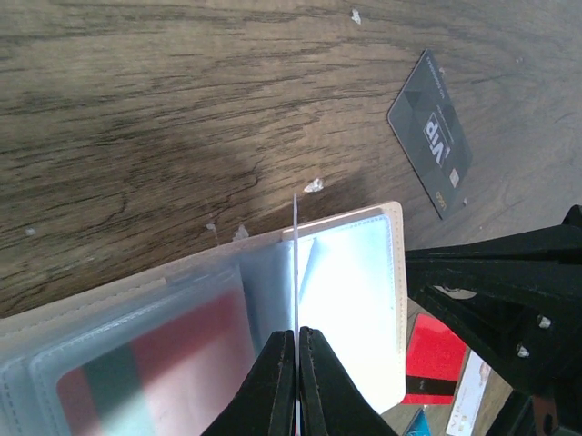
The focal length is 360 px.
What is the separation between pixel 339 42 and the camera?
14.6cm

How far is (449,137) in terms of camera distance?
0.213 meters

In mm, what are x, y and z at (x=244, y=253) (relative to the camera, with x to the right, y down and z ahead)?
(-17, 11, 120)

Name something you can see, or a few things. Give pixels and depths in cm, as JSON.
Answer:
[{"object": "thin white card", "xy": [296, 259], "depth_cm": 12.6}, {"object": "dark card marked VIP", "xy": [429, 132], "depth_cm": 19.8}]

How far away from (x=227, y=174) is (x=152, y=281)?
0.134ft

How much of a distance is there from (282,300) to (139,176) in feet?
0.207

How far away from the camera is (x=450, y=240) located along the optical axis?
0.230 m

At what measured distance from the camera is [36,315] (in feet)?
0.280

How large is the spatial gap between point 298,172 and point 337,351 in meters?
0.075

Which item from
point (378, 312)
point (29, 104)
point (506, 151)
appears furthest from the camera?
point (506, 151)

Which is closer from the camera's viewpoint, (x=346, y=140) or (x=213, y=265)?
(x=213, y=265)

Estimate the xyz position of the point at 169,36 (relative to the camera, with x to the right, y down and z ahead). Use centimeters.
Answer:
(-3.6, -5.3, 10.1)

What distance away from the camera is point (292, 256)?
128 millimetres

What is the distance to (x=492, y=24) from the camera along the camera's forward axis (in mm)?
238

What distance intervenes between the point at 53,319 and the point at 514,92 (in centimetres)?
32.2

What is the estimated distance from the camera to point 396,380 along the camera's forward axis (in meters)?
0.164

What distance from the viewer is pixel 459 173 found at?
0.227 meters

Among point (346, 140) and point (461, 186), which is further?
point (461, 186)
